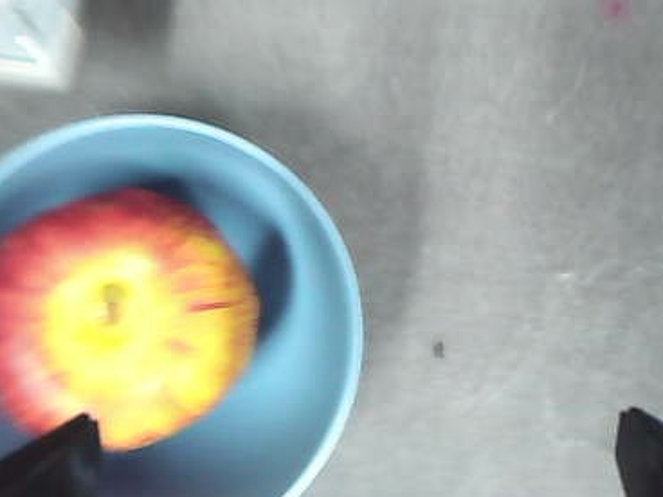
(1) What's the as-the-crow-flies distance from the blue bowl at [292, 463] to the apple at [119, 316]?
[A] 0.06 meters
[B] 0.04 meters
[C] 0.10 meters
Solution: A
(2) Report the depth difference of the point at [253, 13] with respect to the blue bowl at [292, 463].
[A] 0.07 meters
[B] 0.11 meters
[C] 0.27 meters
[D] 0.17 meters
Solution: A
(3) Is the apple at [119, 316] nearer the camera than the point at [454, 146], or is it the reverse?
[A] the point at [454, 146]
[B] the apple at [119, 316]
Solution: B
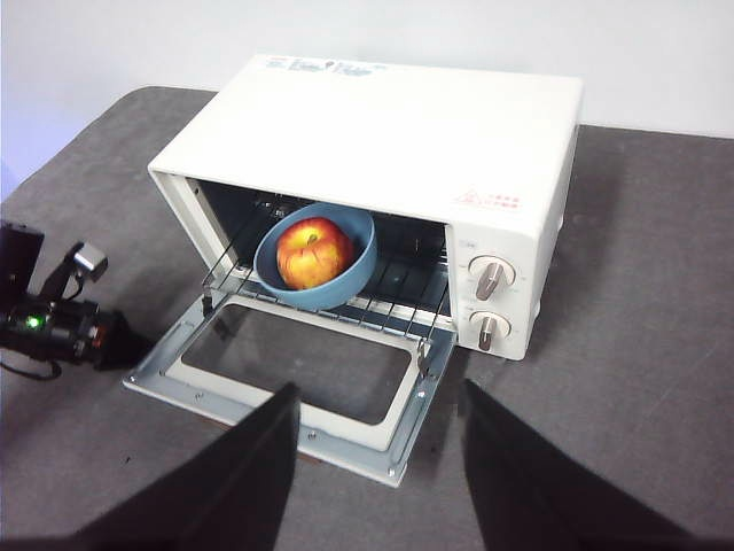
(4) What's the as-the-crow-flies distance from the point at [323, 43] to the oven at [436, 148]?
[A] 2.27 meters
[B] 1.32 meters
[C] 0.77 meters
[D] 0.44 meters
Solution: D
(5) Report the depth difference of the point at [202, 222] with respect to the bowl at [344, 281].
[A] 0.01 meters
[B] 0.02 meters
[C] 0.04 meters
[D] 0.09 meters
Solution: D
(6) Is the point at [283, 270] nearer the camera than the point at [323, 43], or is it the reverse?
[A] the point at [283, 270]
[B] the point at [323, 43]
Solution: A
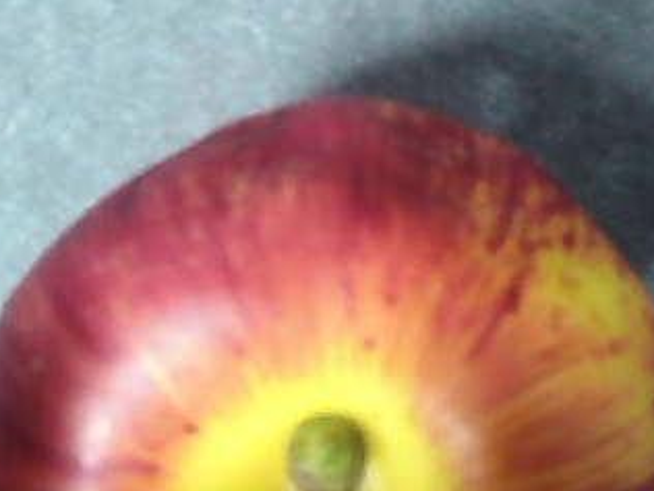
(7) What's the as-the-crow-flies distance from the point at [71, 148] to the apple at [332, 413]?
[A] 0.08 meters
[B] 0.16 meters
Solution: A
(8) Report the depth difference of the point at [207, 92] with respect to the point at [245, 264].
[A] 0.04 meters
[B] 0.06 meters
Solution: B
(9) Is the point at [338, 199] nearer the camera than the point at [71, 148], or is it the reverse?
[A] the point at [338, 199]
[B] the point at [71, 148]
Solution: A
